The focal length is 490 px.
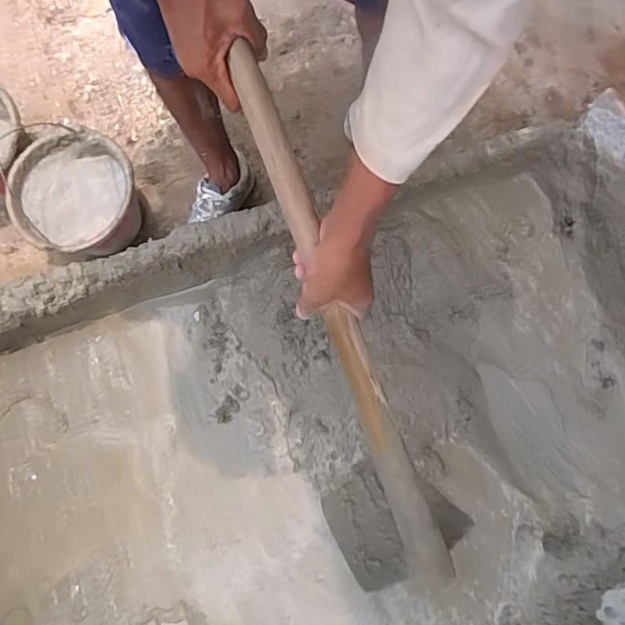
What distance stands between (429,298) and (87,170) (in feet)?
2.345

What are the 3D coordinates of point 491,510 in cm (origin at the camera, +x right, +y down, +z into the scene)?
(31.8, 35.3, 87.4)

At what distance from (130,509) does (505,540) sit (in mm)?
670

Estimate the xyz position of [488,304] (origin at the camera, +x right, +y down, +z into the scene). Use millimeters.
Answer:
(333, -15, 931)

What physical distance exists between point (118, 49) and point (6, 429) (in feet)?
2.966

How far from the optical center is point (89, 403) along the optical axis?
93.1 cm

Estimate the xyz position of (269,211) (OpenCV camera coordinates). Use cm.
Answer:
(-7.1, -16.7, 81.3)

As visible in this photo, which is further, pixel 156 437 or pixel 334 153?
pixel 334 153

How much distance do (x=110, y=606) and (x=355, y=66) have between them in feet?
4.023

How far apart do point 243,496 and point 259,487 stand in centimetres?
3.3

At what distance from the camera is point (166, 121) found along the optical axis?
116.6 cm

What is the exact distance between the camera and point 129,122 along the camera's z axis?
1157 millimetres

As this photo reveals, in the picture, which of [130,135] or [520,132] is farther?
[130,135]

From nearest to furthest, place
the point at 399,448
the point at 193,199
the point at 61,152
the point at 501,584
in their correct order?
the point at 399,448 < the point at 501,584 < the point at 61,152 < the point at 193,199

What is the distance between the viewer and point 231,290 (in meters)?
0.938

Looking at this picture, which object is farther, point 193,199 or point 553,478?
point 193,199

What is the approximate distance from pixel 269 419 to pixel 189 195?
0.551 metres

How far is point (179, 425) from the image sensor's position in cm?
91.0

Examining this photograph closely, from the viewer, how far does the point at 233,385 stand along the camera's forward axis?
901 millimetres

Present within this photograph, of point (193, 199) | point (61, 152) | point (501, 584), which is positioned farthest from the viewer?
point (193, 199)

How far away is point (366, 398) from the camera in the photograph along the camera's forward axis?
21.72 inches

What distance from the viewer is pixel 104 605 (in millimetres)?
856

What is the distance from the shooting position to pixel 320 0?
1.186m
